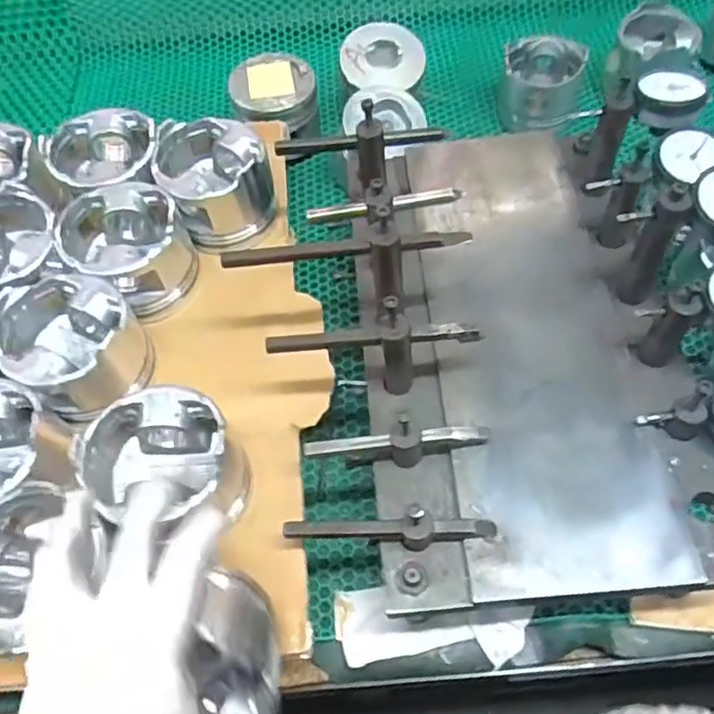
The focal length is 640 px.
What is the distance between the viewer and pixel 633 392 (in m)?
0.490

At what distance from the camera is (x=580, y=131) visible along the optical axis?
24.72 inches

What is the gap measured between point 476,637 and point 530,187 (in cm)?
40.1

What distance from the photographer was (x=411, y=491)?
18.42 inches

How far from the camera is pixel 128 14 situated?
0.941 metres

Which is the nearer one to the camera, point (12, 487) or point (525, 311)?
point (12, 487)

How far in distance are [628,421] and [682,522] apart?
0.257ft

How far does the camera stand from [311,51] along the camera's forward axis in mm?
989

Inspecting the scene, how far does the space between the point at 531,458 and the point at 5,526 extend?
36.7 cm

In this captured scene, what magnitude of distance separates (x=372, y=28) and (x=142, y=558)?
2.321 ft

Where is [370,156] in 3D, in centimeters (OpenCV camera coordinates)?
(1.2, -17.0, 54.5)

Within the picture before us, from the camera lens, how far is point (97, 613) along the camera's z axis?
1.028 ft

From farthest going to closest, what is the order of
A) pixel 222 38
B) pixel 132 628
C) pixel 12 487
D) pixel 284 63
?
pixel 222 38 → pixel 284 63 → pixel 12 487 → pixel 132 628

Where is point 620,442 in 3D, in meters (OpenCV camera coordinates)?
(0.195, 0.063, 0.472)

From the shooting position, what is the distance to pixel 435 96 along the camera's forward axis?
97.8 centimetres

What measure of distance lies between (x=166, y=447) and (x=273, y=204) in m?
0.271

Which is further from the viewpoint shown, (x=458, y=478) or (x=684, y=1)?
(x=684, y=1)

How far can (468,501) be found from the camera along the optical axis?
447 mm

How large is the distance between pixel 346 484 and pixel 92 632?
12.33 inches

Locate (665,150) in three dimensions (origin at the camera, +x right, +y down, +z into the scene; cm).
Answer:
(24.7, -16.5, 51.3)

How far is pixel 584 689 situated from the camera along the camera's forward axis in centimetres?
108.8

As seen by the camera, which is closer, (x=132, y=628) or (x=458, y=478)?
(x=132, y=628)

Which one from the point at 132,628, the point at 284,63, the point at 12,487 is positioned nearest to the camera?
the point at 132,628
